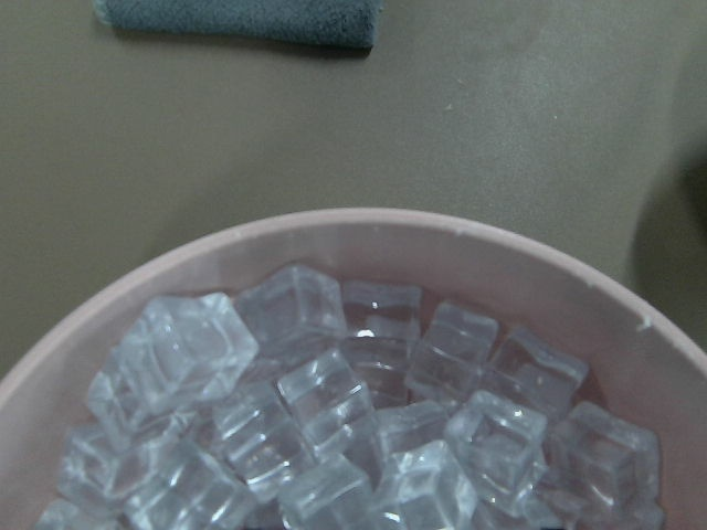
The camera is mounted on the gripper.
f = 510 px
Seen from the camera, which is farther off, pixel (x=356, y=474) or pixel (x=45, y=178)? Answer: Pixel (x=45, y=178).
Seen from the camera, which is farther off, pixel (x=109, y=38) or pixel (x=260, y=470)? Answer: Pixel (x=109, y=38).
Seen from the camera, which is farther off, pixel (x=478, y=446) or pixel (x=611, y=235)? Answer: Pixel (x=611, y=235).
